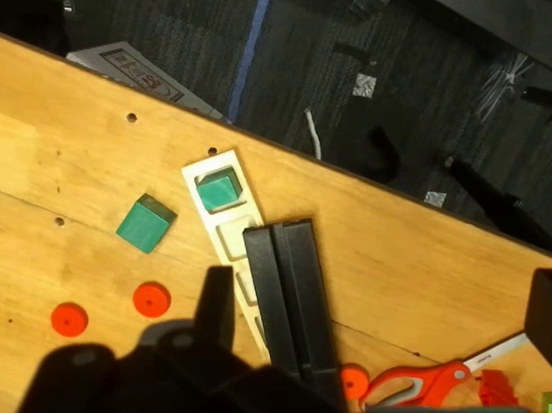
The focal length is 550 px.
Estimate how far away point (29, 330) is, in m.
0.60
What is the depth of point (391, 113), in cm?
140.3
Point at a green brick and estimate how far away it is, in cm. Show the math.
Location: (145, 224)
Edge pixels: (132, 244), (160, 203)
Size in the image = √((160 - 132)² + (244 - 203)²) = 50 px
Actual size ≈ 4.7 cm
Distance from the camera = focal length · actual size / size in the image = 550 · 4.7 / 50 = 51.7 cm
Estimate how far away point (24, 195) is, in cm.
55.3
